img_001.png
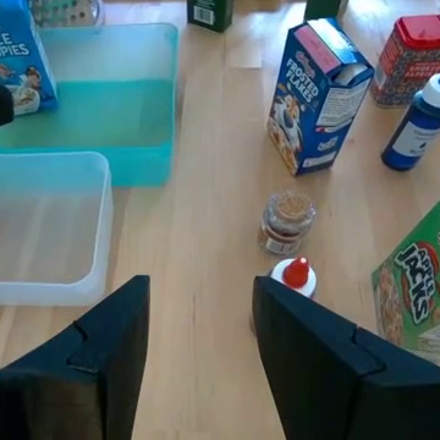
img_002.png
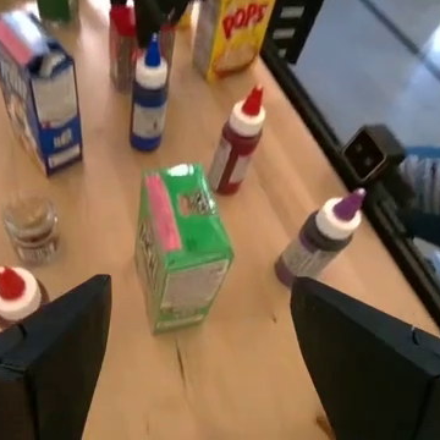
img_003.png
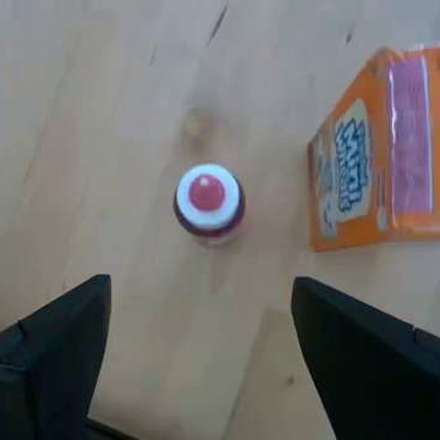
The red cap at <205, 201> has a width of 0.016 m.
